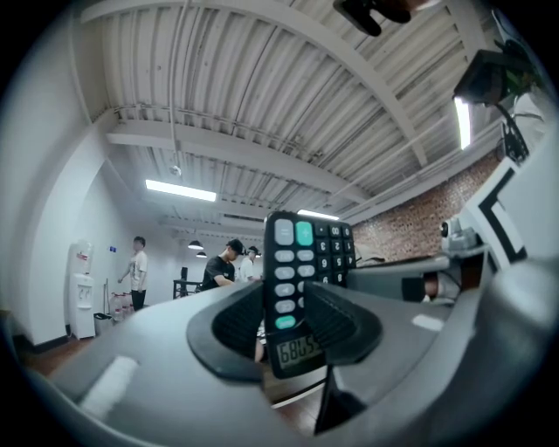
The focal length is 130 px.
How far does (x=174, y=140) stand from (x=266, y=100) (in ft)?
3.936

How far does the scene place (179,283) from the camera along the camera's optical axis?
2.333 metres

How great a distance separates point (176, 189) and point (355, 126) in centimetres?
288.7

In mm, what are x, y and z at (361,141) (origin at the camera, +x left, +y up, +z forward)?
(-1308, 1304, 1767)

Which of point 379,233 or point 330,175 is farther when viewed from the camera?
point 379,233

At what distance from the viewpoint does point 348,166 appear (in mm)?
2301

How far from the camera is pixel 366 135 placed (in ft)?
5.413

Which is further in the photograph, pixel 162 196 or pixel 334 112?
pixel 162 196

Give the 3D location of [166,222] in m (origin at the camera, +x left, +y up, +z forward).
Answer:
(4.102, -0.047, 3.779)

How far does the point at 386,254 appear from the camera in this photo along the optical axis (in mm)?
2711

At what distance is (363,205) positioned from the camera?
3.104m

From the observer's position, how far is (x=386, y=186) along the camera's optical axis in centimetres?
285.0

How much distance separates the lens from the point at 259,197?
321.9cm

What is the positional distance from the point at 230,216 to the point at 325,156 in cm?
289.2

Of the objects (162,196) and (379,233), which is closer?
(162,196)

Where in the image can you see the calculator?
[301,279]

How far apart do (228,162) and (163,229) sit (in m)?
3.996

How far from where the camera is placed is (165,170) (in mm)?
2013
